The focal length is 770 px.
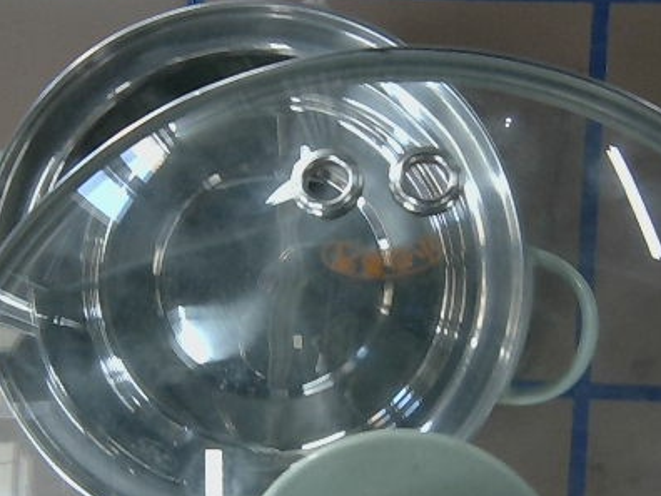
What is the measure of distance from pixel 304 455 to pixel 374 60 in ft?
0.44

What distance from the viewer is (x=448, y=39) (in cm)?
46.4

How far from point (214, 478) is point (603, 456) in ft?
0.90

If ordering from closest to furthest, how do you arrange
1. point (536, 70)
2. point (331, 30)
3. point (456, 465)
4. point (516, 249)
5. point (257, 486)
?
point (456, 465), point (536, 70), point (257, 486), point (516, 249), point (331, 30)

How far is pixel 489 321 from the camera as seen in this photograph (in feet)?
0.96

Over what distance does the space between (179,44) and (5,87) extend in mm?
198

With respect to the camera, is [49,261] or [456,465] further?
[49,261]

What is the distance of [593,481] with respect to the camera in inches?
17.58

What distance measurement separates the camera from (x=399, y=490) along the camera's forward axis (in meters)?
0.16

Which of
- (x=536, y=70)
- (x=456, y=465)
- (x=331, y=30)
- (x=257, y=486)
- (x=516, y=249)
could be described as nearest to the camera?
(x=456, y=465)

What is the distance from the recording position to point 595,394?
1.469ft

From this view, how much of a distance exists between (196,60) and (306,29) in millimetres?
49

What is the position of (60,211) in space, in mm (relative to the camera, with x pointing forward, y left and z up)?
(213, 74, 10)

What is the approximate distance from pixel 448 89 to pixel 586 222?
0.23 metres

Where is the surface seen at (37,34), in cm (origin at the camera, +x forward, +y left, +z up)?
(47.7, 17.7, 12.9)

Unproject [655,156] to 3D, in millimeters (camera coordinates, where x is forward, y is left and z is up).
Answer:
(202, -85, 24)

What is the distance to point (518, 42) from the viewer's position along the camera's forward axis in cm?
46.2

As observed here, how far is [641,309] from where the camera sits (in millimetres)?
438

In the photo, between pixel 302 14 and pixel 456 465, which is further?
pixel 302 14

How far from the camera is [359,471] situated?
0.16 meters

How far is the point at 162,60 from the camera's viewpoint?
33.2cm

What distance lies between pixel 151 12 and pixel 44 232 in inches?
11.63

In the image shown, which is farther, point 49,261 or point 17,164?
point 17,164
